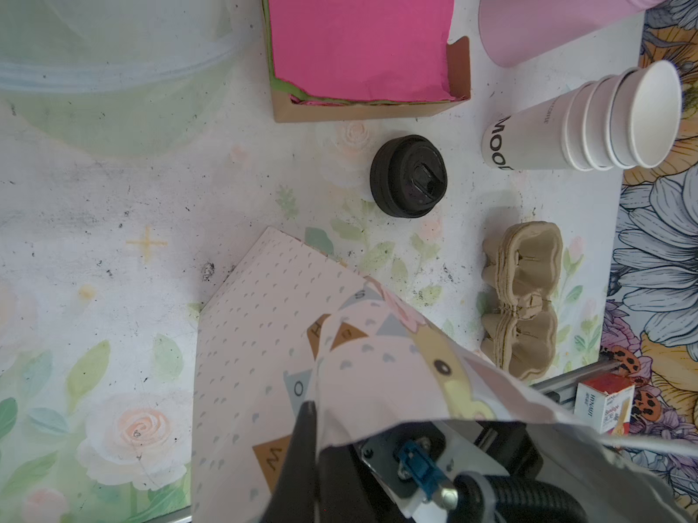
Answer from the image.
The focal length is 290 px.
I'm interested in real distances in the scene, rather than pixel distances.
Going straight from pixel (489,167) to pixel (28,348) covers 55.6 centimeters.
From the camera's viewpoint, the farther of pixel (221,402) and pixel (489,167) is pixel (489,167).
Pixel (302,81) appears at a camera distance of 24.3 centimeters.
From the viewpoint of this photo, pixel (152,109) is 24.0 centimeters away.
